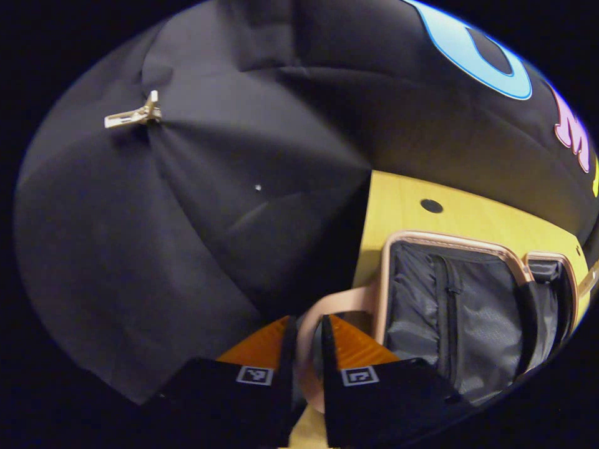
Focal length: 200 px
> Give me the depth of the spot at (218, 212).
The depth is 38.9 cm.
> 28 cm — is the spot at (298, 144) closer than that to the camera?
nope
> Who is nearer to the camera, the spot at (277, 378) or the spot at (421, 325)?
Should be the spot at (277, 378).
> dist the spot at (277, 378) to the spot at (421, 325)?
Around 16.1 cm, point to point.
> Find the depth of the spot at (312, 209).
57.2 cm, roughly.
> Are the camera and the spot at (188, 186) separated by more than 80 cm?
nope
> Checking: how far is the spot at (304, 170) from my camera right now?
Looks like 46.3 cm.
